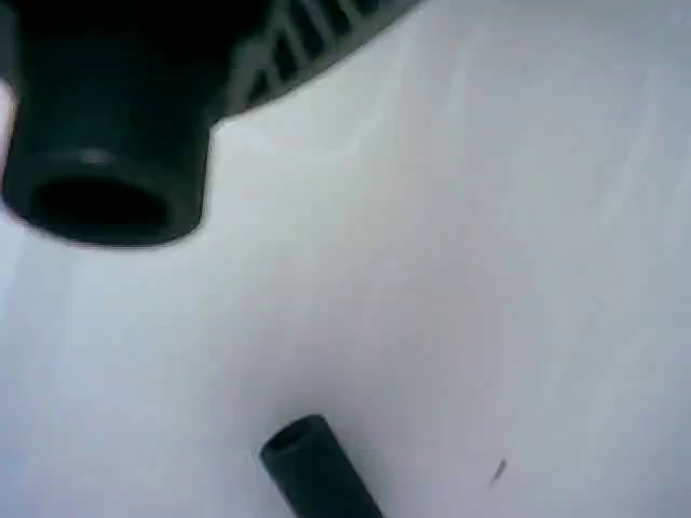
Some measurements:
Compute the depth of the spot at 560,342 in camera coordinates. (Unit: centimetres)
27.0 cm
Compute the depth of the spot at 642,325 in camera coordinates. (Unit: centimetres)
27.2 cm
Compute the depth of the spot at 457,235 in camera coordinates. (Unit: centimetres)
27.8 cm
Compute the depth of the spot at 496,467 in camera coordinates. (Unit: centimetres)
25.9 cm
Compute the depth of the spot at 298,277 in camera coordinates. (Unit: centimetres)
27.3 cm
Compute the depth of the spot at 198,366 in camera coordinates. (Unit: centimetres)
26.5 cm
